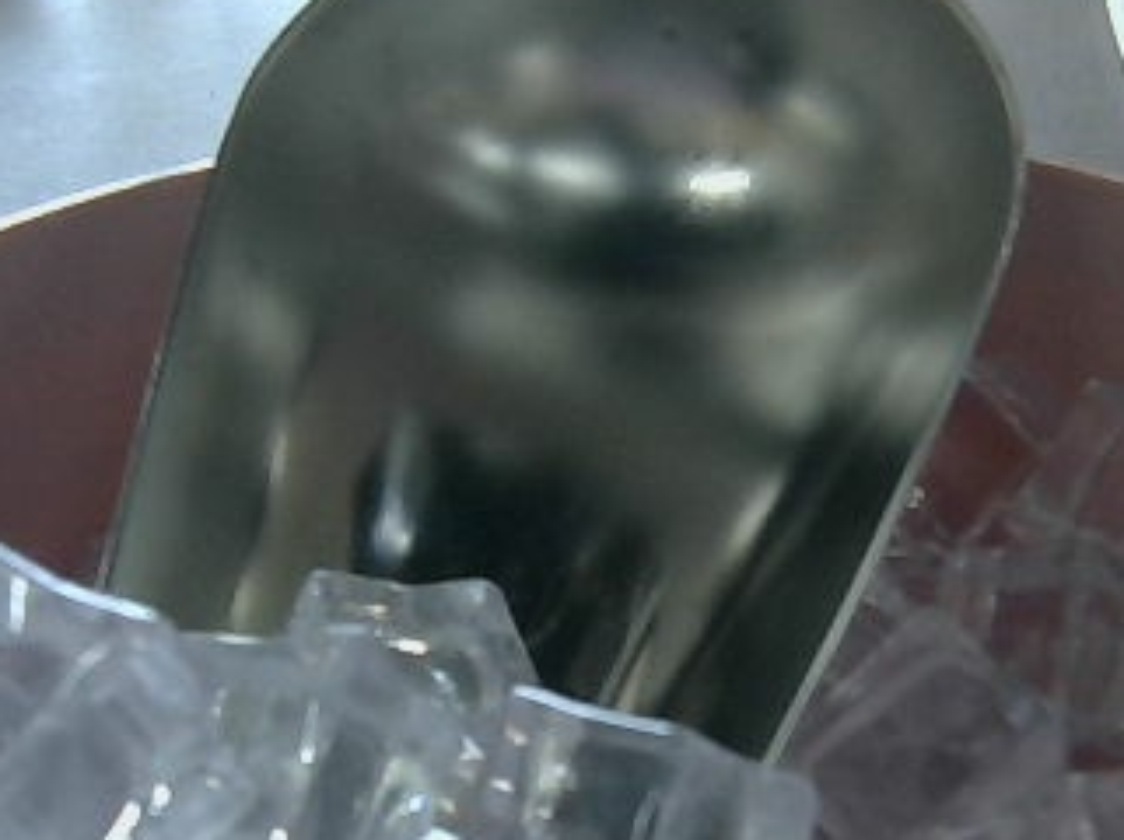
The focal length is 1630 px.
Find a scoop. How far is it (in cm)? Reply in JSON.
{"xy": [604, 229], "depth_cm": 21.1}
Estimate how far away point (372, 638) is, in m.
0.181
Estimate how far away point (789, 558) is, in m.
0.199
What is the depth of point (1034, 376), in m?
0.244
